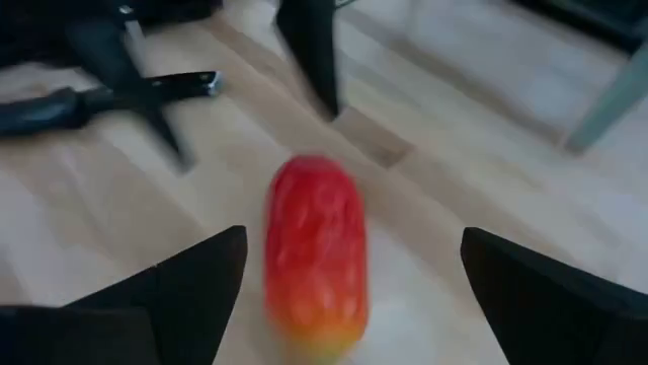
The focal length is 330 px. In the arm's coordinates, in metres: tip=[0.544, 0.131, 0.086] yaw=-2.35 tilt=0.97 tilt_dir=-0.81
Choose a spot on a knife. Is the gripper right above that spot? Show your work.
Knife: pixel (64, 111)
Going straight down, the gripper lands at: (345, 282)
Error right in the image ≈ -0.196 m
Error up in the image ≈ 0.132 m
Image right, in the arm's axes = (cos(yaw), sin(yaw)) = (cos(-2.35), sin(-2.35)) = (-0.703, -0.711)
Image up, in the arm's axes = (-sin(yaw), cos(yaw)) = (0.711, -0.703)
Move = error right × image right + error up × image up = -0.196 × (-0.703, -0.711) + 0.132 × (0.711, -0.703) = (0.232, 0.047) m
New position = tip + move = (0.544, 0.131) + (0.232, 0.047) = (0.776, 0.178) m
Length of the move = √(0.232² + 0.047²) = 0.237 m
Lined up (within 0.02 m)? 0.237 ≥ 0.02, so no
